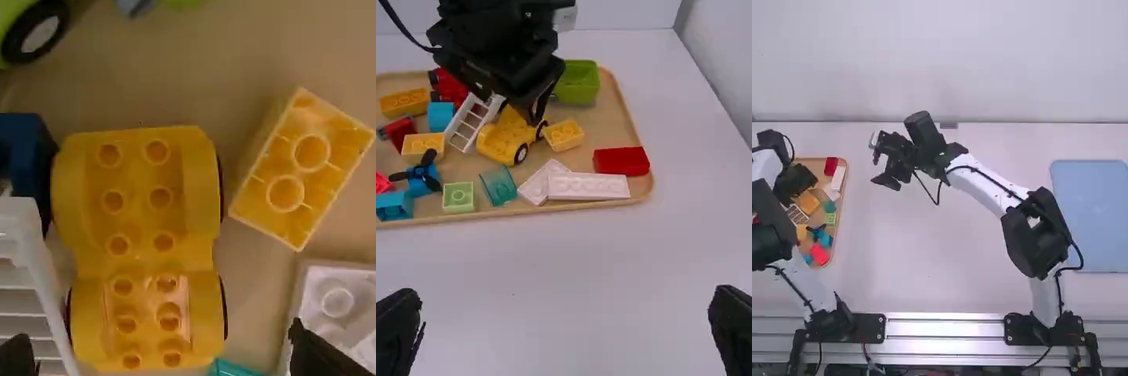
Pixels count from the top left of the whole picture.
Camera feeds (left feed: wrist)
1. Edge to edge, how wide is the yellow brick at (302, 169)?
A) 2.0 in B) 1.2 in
B
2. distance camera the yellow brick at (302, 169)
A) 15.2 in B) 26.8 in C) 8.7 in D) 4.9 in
D
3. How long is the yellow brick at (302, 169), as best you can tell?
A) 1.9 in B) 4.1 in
A
